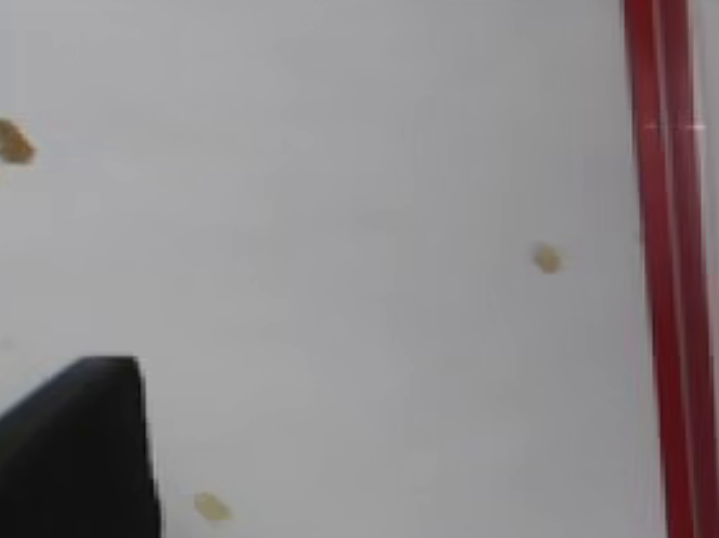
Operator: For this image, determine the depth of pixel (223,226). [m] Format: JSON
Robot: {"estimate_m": 0.226}
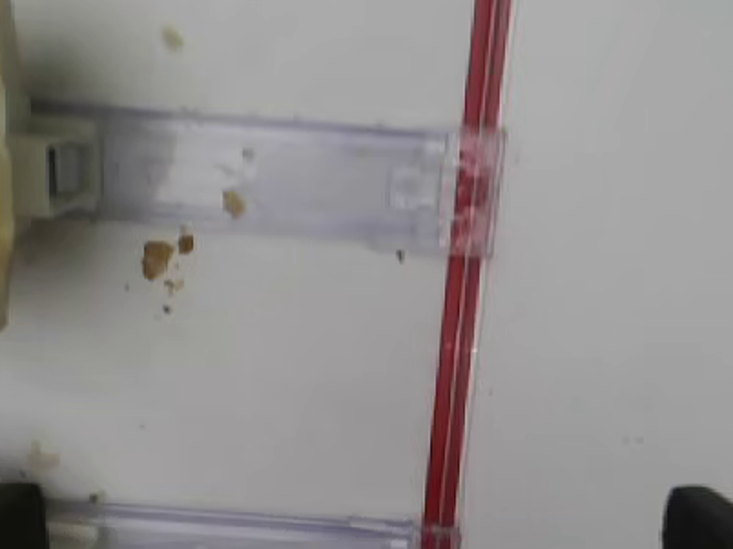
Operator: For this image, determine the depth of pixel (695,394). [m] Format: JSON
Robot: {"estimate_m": 0.277}
